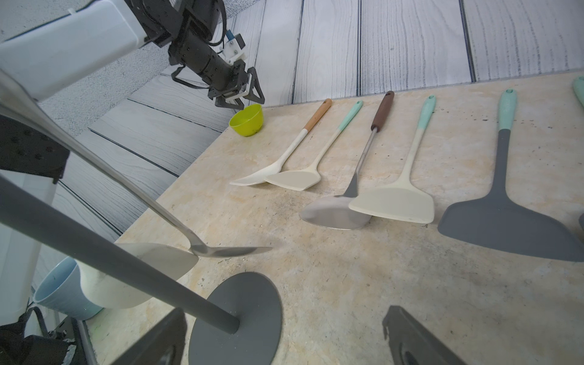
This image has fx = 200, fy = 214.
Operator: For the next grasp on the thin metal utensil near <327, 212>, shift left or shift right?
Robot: right
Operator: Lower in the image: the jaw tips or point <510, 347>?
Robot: point <510, 347>
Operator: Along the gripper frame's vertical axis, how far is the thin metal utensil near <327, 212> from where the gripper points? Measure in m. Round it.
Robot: down 0.07 m
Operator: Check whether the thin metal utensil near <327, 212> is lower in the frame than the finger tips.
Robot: no
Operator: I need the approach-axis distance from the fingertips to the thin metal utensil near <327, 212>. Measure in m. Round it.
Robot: approximately 0.19 m
